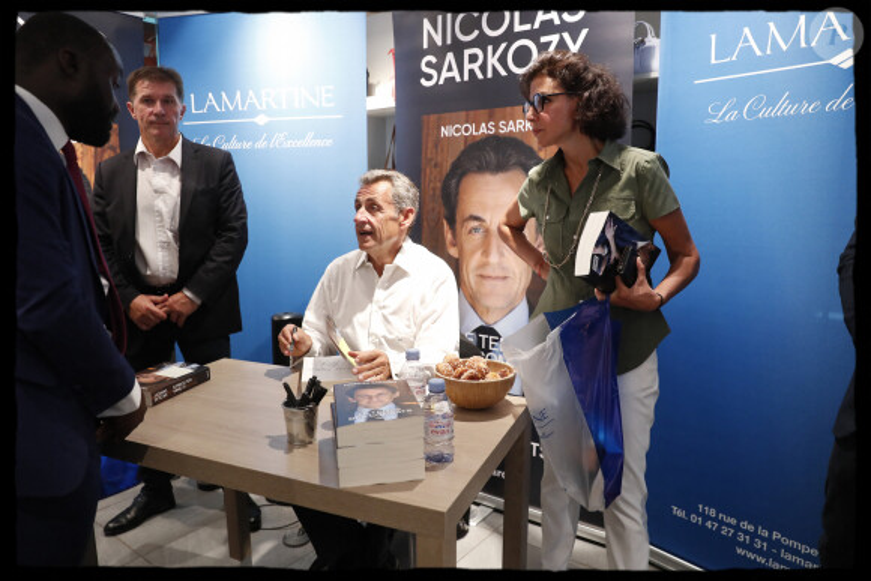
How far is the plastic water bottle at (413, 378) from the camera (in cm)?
166.1
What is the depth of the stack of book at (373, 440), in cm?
114.1
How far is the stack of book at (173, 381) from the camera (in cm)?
169.9
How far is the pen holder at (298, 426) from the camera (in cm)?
132.2
